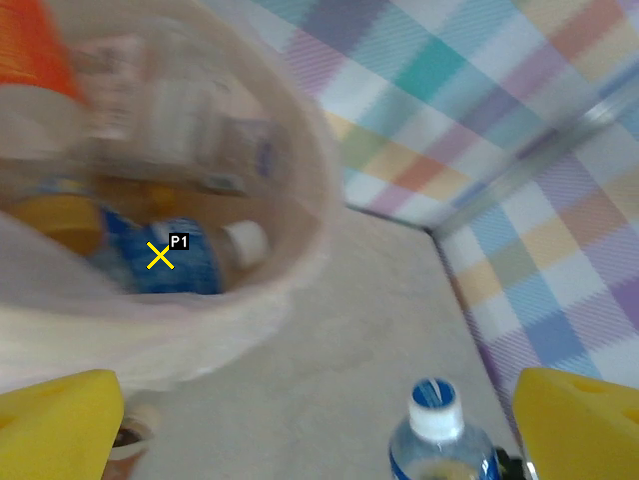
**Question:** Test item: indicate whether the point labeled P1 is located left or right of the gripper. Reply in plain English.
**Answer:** My answer: left.

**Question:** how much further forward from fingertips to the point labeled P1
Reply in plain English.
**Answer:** 122mm in the pointing direction.

